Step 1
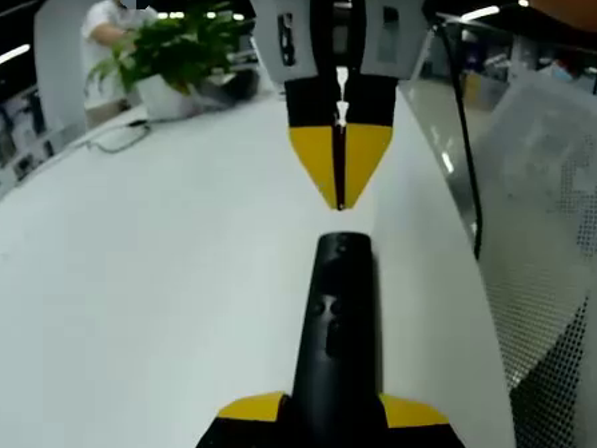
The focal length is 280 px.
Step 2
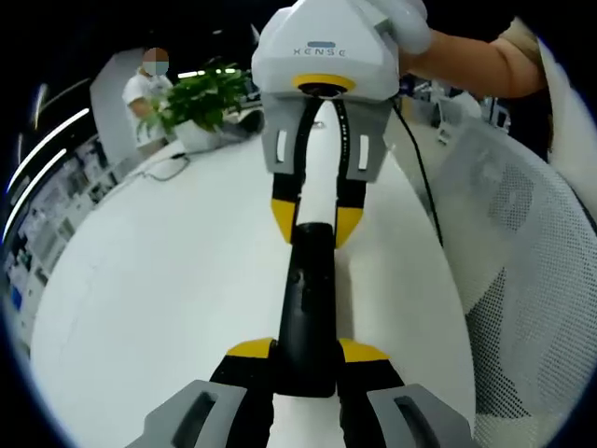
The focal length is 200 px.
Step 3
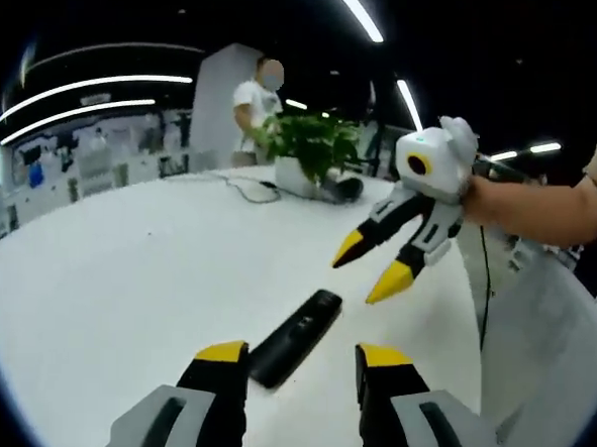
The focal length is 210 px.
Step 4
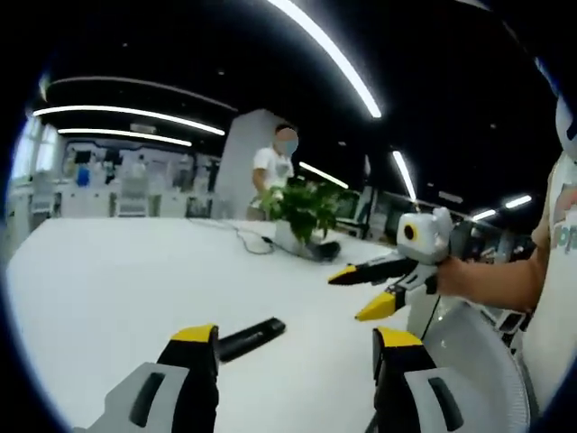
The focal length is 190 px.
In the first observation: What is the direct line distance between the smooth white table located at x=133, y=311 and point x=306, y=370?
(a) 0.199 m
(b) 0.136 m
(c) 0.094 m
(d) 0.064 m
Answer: b
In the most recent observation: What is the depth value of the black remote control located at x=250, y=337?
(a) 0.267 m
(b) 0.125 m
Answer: a
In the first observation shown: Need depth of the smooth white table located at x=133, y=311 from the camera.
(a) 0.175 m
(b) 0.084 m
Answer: a
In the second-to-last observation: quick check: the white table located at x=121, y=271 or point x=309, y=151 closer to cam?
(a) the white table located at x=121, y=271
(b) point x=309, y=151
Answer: a
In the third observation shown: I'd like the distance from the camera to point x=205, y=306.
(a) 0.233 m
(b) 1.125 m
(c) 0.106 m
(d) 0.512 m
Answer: a
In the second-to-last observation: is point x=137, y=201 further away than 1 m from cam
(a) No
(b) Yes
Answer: a
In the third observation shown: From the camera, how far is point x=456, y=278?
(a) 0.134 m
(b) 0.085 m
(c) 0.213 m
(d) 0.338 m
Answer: d
